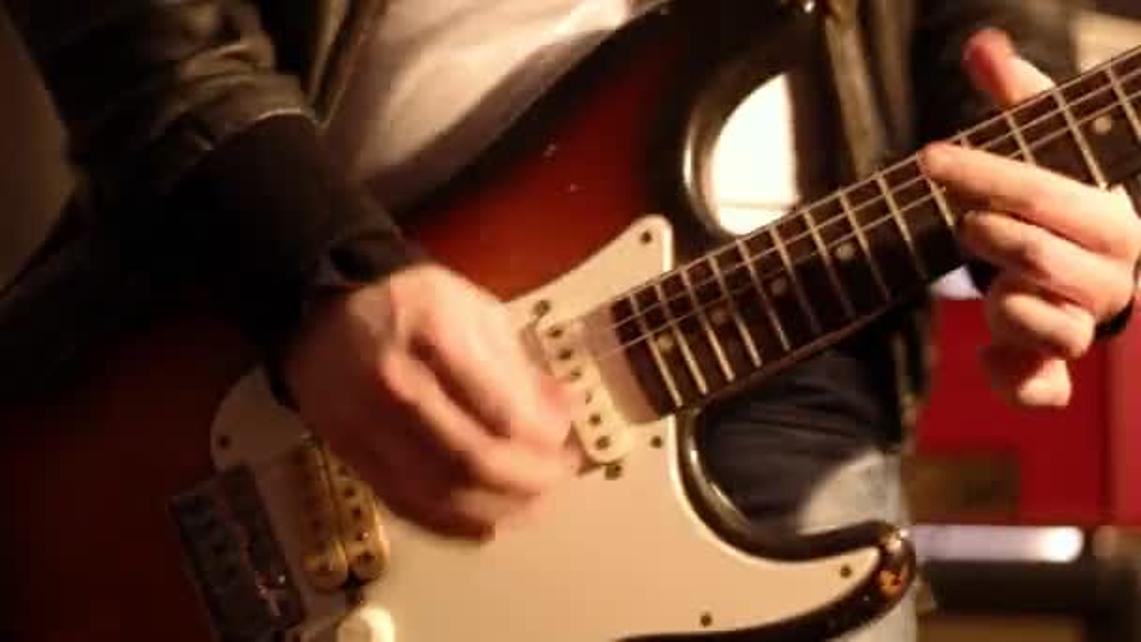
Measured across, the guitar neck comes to 6.0 cm.
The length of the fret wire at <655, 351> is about 5.8 cm.
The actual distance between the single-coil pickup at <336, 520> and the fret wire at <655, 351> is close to 17.2 cm.
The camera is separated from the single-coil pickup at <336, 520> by 115.4 cm.
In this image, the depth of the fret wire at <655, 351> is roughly 114.3 cm.
